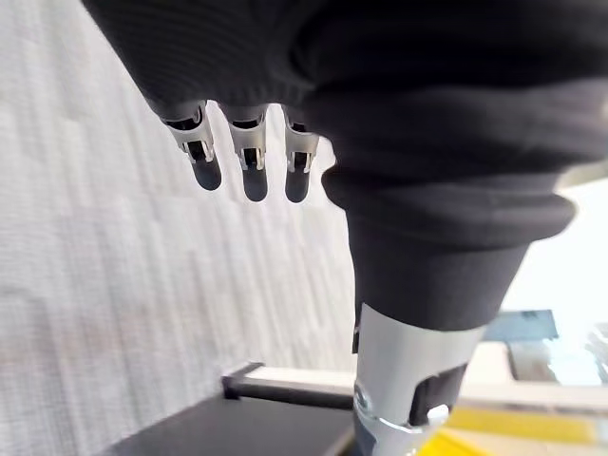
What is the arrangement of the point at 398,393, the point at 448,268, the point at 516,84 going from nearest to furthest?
1. the point at 516,84
2. the point at 448,268
3. the point at 398,393

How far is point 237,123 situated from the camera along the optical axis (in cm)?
14.1

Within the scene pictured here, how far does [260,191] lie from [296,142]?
0.159 ft

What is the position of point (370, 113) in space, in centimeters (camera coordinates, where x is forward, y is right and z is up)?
(5.4, 1.1, 2.3)

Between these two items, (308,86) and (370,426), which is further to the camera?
(370,426)

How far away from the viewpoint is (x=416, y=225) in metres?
0.061

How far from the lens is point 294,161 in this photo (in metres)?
0.171

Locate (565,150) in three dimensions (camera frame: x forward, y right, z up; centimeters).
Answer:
(5.1, 4.5, 1.5)

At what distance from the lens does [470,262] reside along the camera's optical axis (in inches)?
2.55

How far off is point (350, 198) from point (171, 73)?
5.7 cm

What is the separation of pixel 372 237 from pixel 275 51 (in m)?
0.047

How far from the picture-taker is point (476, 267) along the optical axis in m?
0.065

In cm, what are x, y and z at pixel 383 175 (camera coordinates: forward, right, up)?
(6.2, 1.5, 1.3)

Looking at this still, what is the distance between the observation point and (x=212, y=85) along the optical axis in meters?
0.078

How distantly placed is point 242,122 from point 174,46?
7.1 centimetres

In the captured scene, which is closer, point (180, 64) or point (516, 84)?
point (516, 84)

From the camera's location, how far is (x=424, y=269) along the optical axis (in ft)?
0.224

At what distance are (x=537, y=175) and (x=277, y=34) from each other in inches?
2.25

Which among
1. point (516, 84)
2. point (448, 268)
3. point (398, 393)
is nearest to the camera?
point (516, 84)

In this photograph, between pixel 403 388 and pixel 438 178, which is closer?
pixel 438 178

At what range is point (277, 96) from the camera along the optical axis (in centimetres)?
7.8

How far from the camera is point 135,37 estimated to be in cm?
6.5
